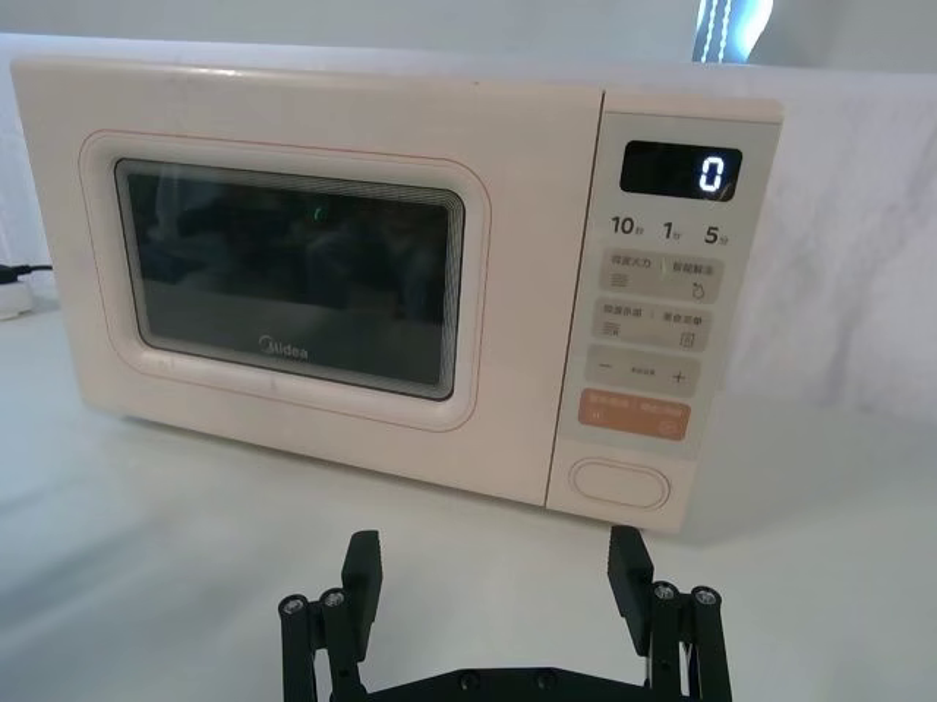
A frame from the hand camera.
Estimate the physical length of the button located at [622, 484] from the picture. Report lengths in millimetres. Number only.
59
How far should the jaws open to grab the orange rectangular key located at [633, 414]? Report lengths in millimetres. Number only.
22
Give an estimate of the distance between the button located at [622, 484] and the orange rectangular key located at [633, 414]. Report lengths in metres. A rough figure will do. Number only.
0.05
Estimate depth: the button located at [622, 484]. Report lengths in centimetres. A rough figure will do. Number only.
34
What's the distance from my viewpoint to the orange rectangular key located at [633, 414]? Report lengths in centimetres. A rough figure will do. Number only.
32
